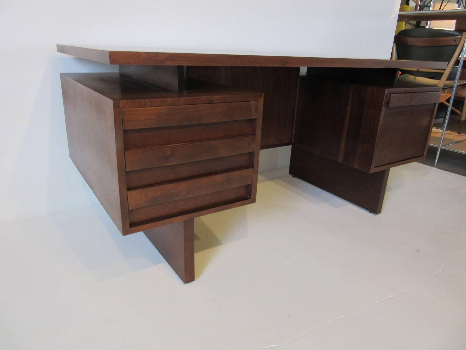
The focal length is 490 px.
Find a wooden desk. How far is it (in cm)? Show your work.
Location: (225, 126)
Opposite edges: (68, 145), (432, 114)
Size in pixels = sqrt((432 - 68)^2 + (145 - 114)^2) = 365 px
True size: about 134.2 cm
Distance from the camera = focal length * true size / size in pixels = 490 * 134.2 / 365 = 180.2 cm
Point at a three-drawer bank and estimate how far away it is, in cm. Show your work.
Location: (161, 147)
Opposite edges: (66, 129), (257, 165)
Size in pixels = sqrt((257 - 66)^2 + (165 - 129)^2) = 194 px
True size: about 65.0 cm
Distance from the camera = focal length * true size / size in pixels = 490 * 65.0 / 194 = 164.2 cm
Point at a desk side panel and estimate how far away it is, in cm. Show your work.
Location: (95, 144)
Opposite edges: (64, 74), (122, 232)
Size in pixels = sqrt((122 - 64)^2 + (232 - 74)^2) = 168 px
True size: about 58.9 cm
Distance from the camera = focal length * true size / size in pixels = 490 * 58.9 / 168 = 171.8 cm
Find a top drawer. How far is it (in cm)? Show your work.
Location: (188, 114)
Opposite edges: (123, 119), (257, 109)
Size in pixels = sqrt((257 - 123)^2 + (119 - 109)^2) = 134 px
True size: about 43.0 cm
Distance from the camera = focal length * true size / size in pixels = 490 * 43.0 / 134 = 157.2 cm
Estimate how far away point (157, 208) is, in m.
1.659
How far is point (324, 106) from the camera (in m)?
2.487
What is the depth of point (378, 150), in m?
2.257
